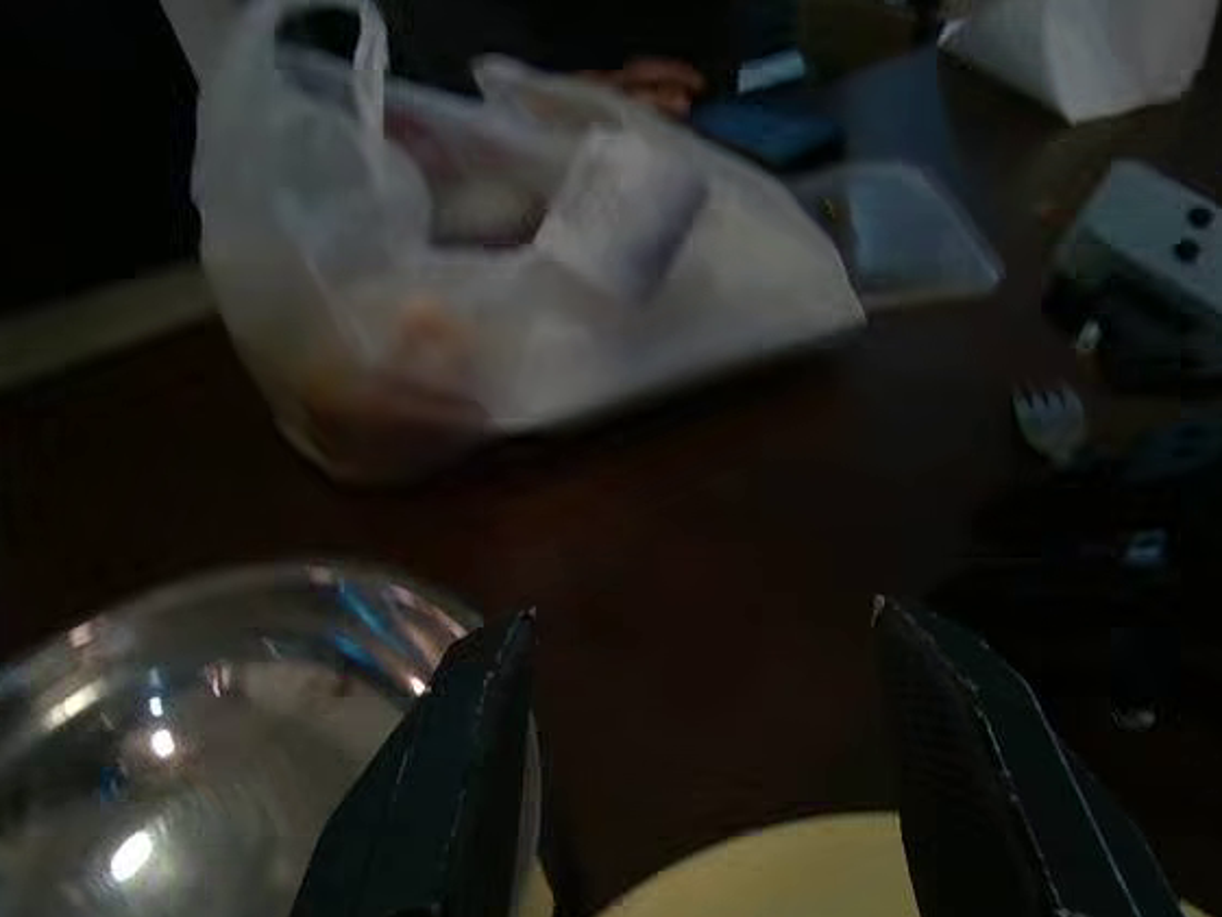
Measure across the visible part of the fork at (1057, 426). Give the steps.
Physical size ~ 2.5 cm
Endpoints: (1019, 431), (1087, 423)
Size in pixels = sqrt((1087 - 1019)**2 + (431 - 423)**2) = 68 px
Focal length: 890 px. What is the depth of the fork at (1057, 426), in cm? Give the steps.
Depth = focal length * physical size / size in pixels = 890 * 2.5 / 68 = 32.7 cm
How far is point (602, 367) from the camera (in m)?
0.369
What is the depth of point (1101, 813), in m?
0.070
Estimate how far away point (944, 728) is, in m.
0.085
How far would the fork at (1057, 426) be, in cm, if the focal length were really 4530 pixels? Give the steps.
Depth = focal length * physical size / size in pixels = 4530 * 2.5 / 68 = 166.5 cm
